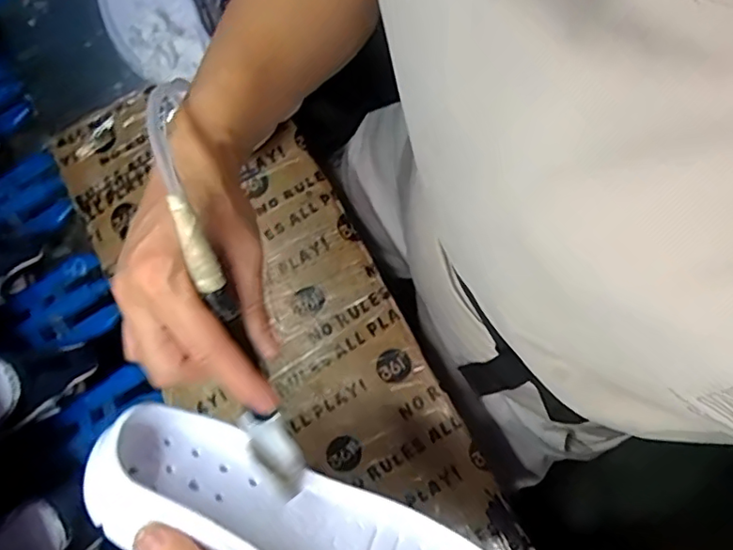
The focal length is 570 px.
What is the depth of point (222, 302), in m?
0.293
